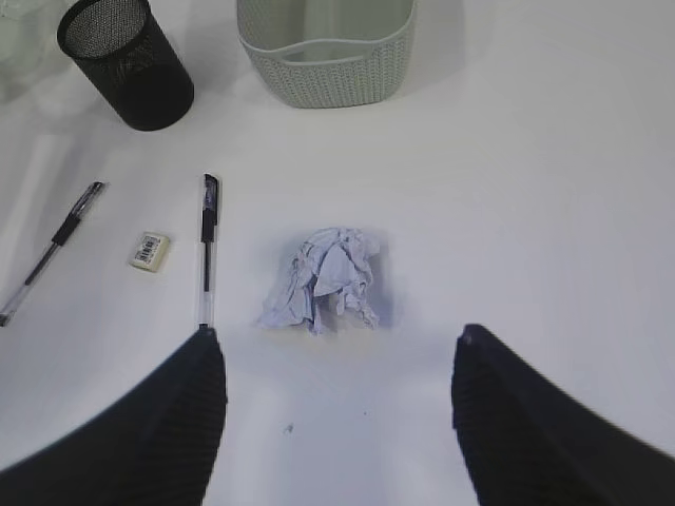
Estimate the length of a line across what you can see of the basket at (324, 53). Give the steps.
True size ≈ 13.5 cm
Edge pixels: (248, 54), (409, 54)
Size in the image = 409 - 248 = 161 px
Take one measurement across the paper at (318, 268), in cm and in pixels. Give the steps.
True size ≈ 8.1 cm
Edge pixels: (318, 333), (319, 230)
Size in the image = √((319 - 318)² + (333 - 230)²) = 103 px
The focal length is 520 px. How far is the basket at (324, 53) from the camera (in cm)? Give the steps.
Distance from the camera = focal length · true size / size in the image = 520 · 13.5 / 161 = 43.6 cm
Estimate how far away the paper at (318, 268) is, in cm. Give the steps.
Distance from the camera = focal length · true size / size in the image = 520 · 8.1 / 103 = 40.9 cm
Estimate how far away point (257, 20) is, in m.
0.475
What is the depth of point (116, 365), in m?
0.425
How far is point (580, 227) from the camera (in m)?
0.412
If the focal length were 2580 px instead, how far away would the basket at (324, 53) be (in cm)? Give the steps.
Distance from the camera = focal length · true size / size in the image = 2580 · 13.5 / 161 = 216.3 cm
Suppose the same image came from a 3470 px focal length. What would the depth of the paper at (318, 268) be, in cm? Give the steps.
Distance from the camera = focal length · true size / size in the image = 3470 · 8.1 / 103 = 272.9 cm
